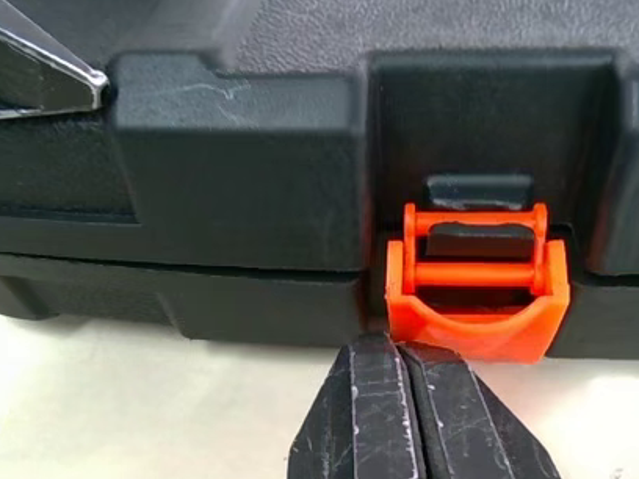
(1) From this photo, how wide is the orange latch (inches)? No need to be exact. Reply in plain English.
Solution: The orange latch: about 1 inch.
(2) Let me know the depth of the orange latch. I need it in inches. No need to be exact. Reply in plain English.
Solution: Its depth is about 4 inches.
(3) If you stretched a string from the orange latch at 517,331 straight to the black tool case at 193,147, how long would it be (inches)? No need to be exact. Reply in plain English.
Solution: I get 2 inches.
